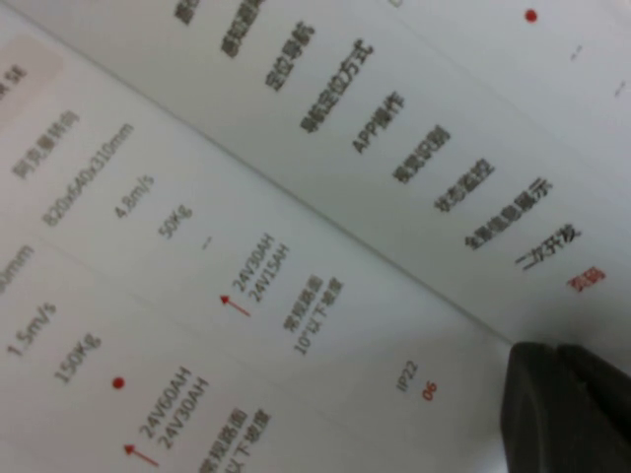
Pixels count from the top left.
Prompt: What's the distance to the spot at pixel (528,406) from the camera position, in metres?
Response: 0.087 m or so.

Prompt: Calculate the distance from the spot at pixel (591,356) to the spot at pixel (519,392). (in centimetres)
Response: Looks like 1.6 cm.

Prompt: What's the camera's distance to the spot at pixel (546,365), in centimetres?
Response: I'd estimate 9.7 cm.

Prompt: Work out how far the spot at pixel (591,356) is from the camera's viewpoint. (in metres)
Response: That's 0.102 m.

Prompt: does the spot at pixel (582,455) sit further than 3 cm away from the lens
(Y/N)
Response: Y

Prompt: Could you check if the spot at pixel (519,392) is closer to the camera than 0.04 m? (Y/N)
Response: N

